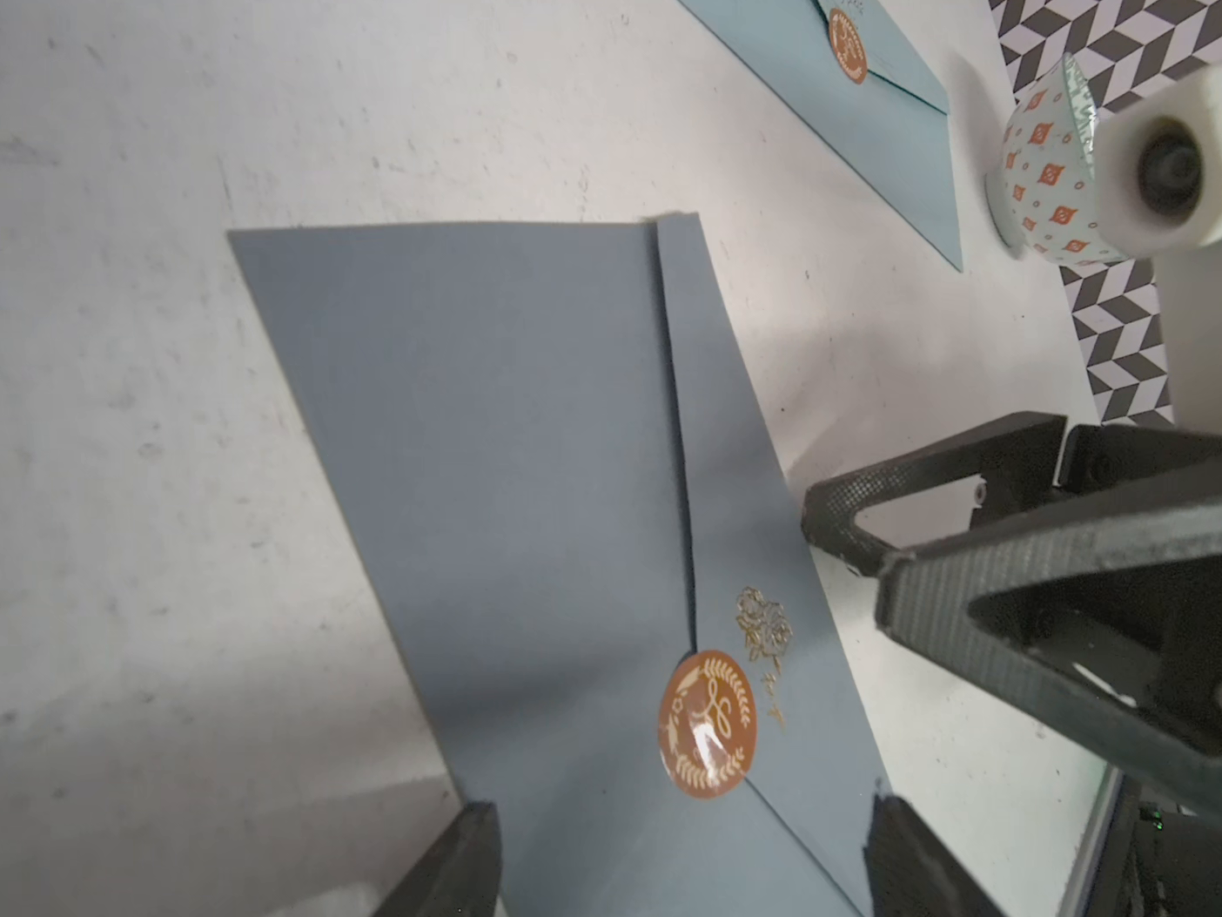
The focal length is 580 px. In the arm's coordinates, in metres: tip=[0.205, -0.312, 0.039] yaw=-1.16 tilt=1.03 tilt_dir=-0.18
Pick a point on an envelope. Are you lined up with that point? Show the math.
Envelope: pixel (516, 371)
Going straight down, the gripper lands at: (572, 793)
Gap right in the picture ≈ -0.020 m
Gap up in the picture ≈ 0.076 m
Picture right, in the arm's axes = (cos(yaw), sin(yaw)) = (cos(-1.16), sin(-1.16)) = (0.399, -0.917)
Picture up, in the arm's axes = (-sin(yaw), cos(yaw)) = (0.917, 0.399)
Move = gap right × picture right + gap up × picture up = -0.020 × (0.399, -0.917) + 0.076 × (0.917, 0.399) = (0.062, 0.049) m
Goal = tip + move = (0.205, -0.312) + (0.062, 0.049) = (0.267, -0.263) m
Distance to move = √(0.062² + 0.049²) = 0.079 m
Lined up (within 0.02 m)? 0.079 ≥ 0.02, so no
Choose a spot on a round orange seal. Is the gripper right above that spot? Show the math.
Round orange seal: pixel (708, 716)
Going straight down, the gripper lands at: (572, 793)
Gap right in the picture ≈ 0.037 m
Gap up in the picture ≈ 0.012 m
Picture right, in the arm's axes = (cos(yaw), sin(yaw)) = (cos(-1.16), sin(-1.16)) = (0.399, -0.917)
Picture up, in the arm's axes = (-sin(yaw), cos(yaw)) = (0.917, 0.399)
Move = gap right × picture right + gap up × picture up = 0.037 × (0.399, -0.917) + 0.012 × (0.917, 0.399) = (0.026, -0.029) m
Goal = tip + move = (0.205, -0.312) + (0.026, -0.029) = (0.231, -0.341) m
Distance to move = √(0.026² + (-0.029)²) = 0.039 m
Lined up (within 0.02 m)? 0.039 ≥ 0.02, so no
